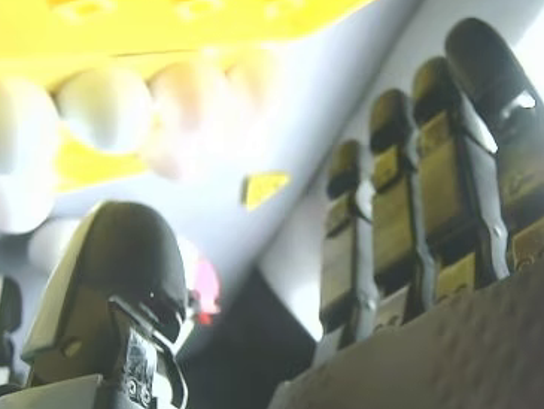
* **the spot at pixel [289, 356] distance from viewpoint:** 70 centimetres
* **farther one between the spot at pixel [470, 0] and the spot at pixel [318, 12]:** The spot at pixel [470, 0]
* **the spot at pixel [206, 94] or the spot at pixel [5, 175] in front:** The spot at pixel [5, 175]
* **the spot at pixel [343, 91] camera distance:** 40 centimetres
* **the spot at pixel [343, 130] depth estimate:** 46 centimetres
